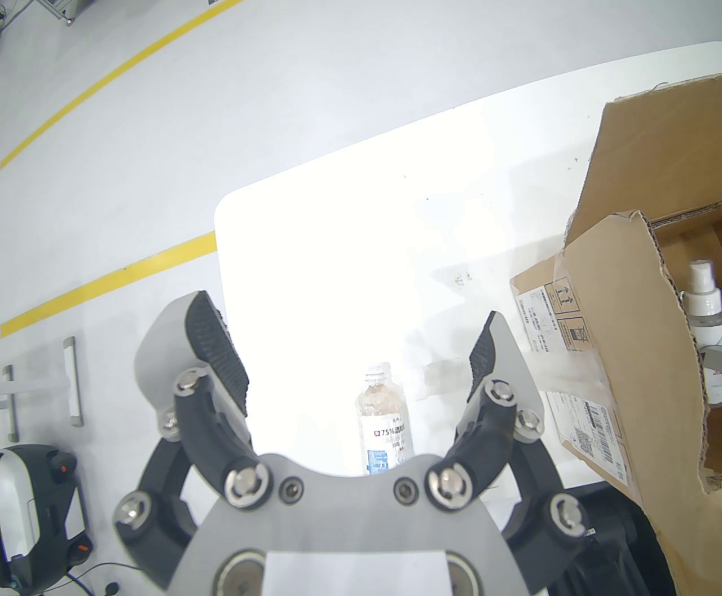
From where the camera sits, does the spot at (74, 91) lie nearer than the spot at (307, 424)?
no
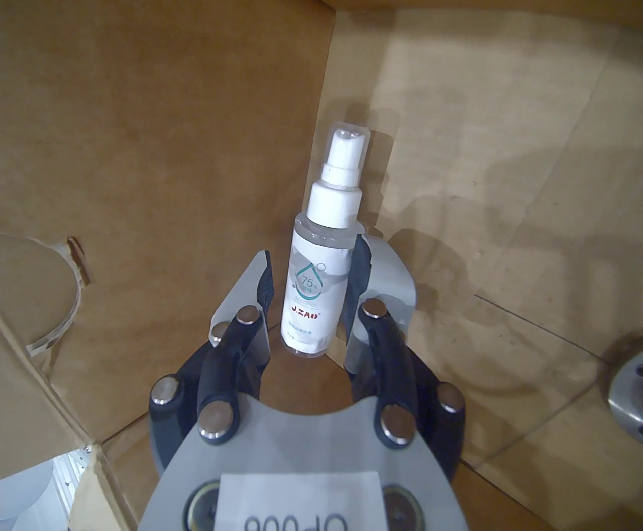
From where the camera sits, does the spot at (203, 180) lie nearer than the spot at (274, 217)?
yes
